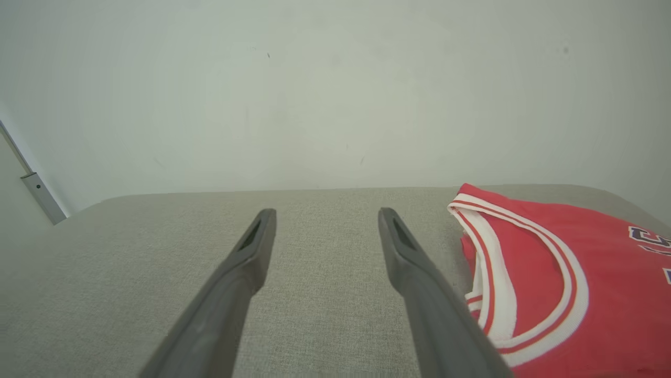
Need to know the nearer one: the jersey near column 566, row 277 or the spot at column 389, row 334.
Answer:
The jersey near column 566, row 277, I think.
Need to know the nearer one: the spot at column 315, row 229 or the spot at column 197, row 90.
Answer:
The spot at column 315, row 229, I think.
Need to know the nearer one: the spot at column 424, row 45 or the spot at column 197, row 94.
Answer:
The spot at column 424, row 45, I think.
